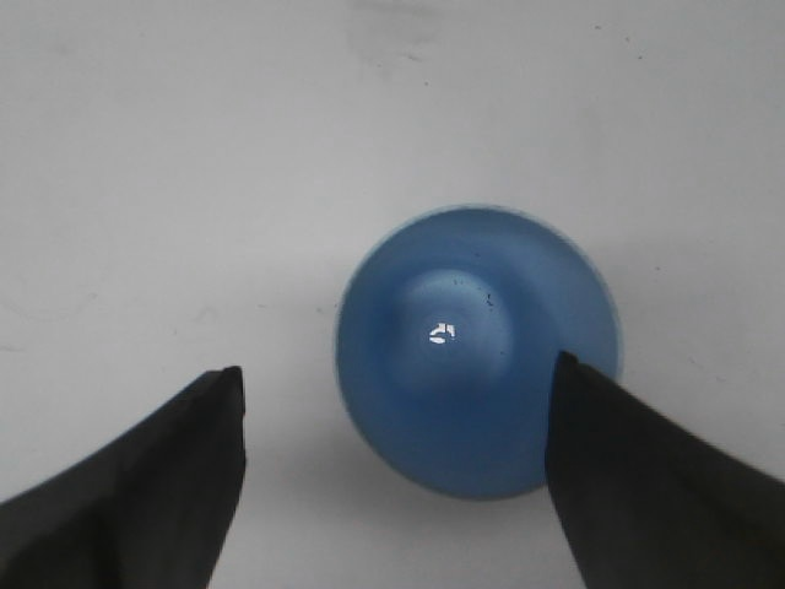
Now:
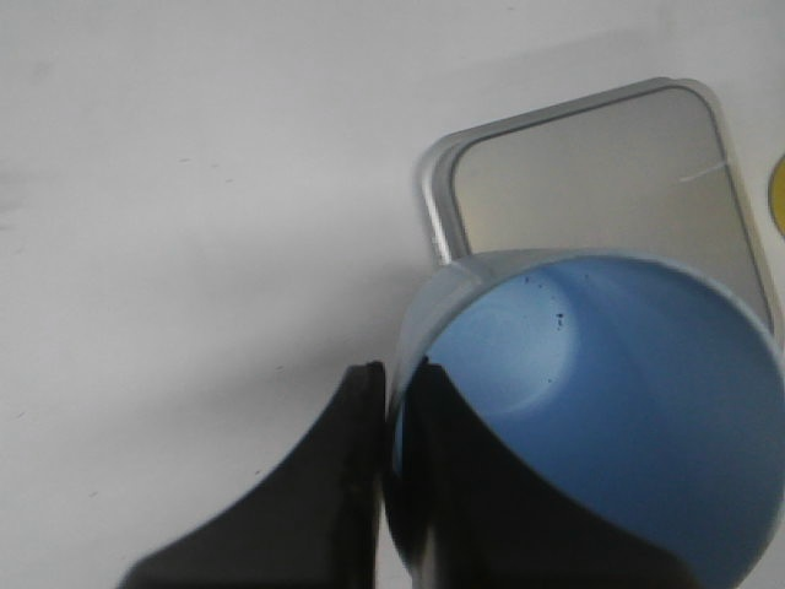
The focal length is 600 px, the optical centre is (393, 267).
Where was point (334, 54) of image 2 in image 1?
out of view
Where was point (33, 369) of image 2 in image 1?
[411, 202]
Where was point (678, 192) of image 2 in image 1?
out of view
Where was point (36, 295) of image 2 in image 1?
[429, 129]
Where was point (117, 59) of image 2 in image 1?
out of view
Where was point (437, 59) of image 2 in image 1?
out of view
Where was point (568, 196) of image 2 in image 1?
out of view
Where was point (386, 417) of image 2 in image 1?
on the gripper
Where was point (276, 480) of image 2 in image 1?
on the gripper
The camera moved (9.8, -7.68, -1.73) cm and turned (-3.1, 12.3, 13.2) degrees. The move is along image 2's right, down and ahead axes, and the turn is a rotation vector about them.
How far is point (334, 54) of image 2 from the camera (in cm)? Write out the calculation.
Match in image 1: out of view, so can't triangulate
Depth: about 28.9 cm
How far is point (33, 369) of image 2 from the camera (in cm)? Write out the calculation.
Match in image 1: (411, 202)
Lens distortion: small
Corrected for the turn = (411, 202) rotated by (3.1, -12.3, -13.2) degrees = (262, 180)
Disparity in x = 262 - 33 = 229 px
Pixels from centre = 262 - 393 = -131 px
Depth = (focal length * move right - pixels from centre * move ahead) / disparity = (600 * 9.8 - (-131) * (-1.73)) / 229 = (5880 - 226.63) / 229 = 5653.37 / 229 = 24.7 cm
